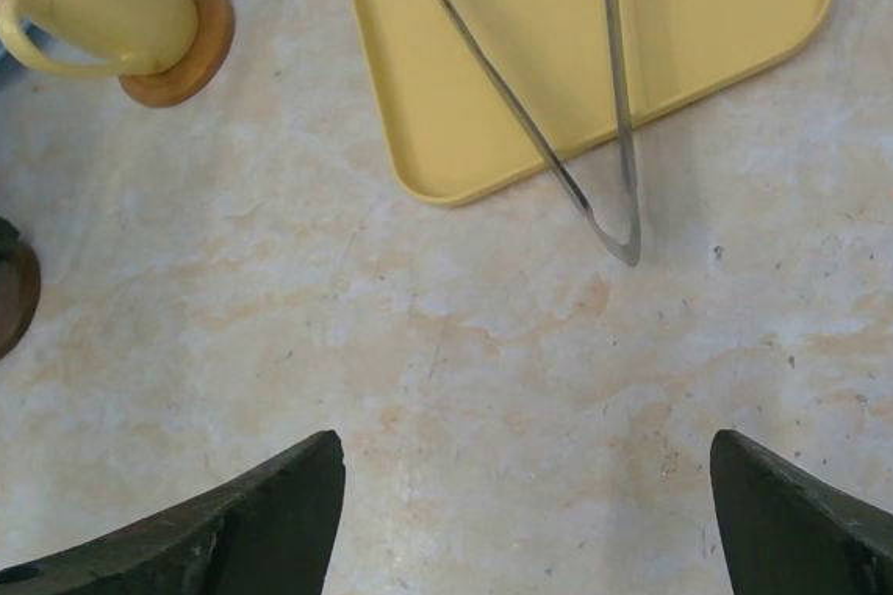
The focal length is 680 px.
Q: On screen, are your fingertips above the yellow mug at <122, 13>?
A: no
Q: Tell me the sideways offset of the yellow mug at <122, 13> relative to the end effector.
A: 23.2 cm to the left
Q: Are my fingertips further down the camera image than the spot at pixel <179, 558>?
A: no
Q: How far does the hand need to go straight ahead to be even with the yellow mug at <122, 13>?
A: 30.7 cm
